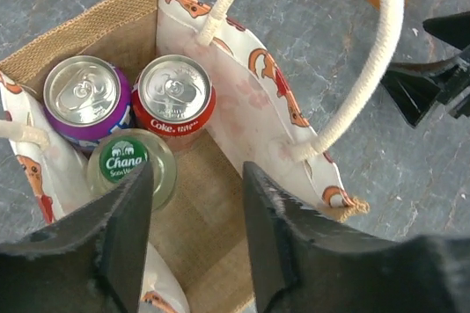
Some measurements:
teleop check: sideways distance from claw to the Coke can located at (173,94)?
In the left-right direction, the Coke can located at (173,94) is displaced from the claw by 0.017 meters to the left.
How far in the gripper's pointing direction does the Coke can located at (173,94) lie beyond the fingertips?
The along-axis distance from the fingertips to the Coke can located at (173,94) works out to 0.095 meters.
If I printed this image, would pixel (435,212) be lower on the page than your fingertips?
Yes.
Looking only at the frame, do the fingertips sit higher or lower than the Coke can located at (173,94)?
The fingertips are lower in the frame.
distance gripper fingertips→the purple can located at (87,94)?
The Euclidean distance from the gripper fingertips to the purple can located at (87,94) is 0.130 meters.
